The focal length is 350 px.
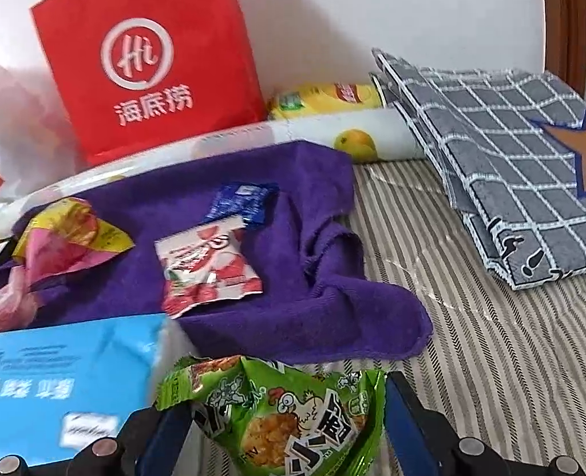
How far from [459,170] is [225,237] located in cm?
17.4

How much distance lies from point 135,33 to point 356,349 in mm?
364

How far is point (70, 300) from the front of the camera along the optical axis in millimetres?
246

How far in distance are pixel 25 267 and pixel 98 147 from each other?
0.22 meters

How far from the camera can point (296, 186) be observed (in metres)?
0.30

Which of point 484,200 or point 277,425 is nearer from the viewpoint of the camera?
point 277,425

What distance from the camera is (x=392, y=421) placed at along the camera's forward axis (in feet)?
0.30

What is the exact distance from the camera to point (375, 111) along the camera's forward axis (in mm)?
348

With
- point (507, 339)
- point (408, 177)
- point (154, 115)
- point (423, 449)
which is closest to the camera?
point (423, 449)

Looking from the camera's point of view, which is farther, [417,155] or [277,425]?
[417,155]

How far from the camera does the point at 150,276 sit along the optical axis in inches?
9.90

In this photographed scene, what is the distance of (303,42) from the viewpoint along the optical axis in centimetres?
43.1

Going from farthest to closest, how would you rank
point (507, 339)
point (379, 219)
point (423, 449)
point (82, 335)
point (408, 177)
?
point (408, 177) → point (379, 219) → point (507, 339) → point (82, 335) → point (423, 449)

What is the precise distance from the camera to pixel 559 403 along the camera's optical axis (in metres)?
0.13

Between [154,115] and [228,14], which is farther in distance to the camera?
[154,115]

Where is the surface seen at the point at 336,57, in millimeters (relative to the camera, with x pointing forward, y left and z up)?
(444, -61, 254)

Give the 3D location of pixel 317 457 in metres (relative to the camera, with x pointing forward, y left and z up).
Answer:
(0.081, -0.007, -0.058)

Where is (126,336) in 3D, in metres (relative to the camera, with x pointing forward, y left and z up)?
(0.138, 0.073, -0.041)

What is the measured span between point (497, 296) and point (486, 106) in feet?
0.78

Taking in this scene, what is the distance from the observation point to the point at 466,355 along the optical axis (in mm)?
170

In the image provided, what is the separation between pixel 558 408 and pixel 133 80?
0.46 meters

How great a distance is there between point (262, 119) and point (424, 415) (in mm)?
363

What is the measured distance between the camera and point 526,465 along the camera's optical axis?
0.06 m
